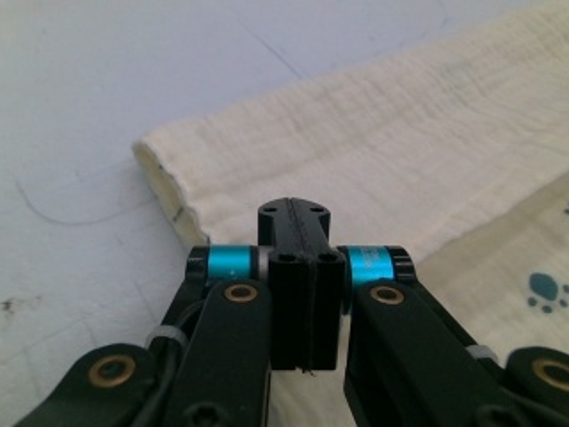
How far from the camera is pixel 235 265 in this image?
0.084 metres

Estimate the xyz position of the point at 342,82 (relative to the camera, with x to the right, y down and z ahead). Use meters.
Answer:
(0.030, -0.068, 0.204)

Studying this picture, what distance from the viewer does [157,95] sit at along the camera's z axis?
188 millimetres

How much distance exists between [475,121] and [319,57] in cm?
9.0

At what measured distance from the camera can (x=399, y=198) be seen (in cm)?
16.9

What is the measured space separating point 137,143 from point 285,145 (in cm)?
6.5

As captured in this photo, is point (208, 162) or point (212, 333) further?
point (208, 162)

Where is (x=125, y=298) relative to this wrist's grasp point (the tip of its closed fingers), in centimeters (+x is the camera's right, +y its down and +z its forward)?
(-5.5, 2.2, 1.6)

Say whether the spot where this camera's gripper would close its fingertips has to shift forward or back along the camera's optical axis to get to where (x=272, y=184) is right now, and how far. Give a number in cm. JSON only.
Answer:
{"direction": "forward", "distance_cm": 5.0}

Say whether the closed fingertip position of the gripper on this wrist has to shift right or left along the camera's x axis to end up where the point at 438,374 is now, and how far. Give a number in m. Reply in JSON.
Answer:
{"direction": "right", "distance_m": 0.021}

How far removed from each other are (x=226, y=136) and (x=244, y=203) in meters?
0.039

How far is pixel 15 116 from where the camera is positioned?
0.169 m

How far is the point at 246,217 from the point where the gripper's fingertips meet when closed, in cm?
3.6

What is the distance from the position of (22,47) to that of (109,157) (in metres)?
0.099

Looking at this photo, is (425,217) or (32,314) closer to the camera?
(32,314)

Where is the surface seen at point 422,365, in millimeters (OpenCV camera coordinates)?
(20, 22, 57)

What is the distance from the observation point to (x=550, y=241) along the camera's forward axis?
16.8 cm

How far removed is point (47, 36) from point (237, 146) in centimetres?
13.5

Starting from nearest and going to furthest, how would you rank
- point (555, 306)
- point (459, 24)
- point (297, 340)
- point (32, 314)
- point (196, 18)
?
point (297, 340)
point (32, 314)
point (555, 306)
point (196, 18)
point (459, 24)

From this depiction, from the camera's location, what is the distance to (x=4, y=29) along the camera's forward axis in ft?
0.668

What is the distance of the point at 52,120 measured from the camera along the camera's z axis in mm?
171

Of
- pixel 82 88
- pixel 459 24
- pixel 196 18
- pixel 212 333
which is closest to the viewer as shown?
pixel 212 333

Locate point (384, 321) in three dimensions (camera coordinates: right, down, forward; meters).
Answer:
(0.017, 0.018, 0.067)

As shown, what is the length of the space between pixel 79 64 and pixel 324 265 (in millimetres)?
186

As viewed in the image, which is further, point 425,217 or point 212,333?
point 425,217

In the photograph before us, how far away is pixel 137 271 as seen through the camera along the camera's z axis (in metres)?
0.136

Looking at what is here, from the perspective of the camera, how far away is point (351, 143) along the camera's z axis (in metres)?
0.186
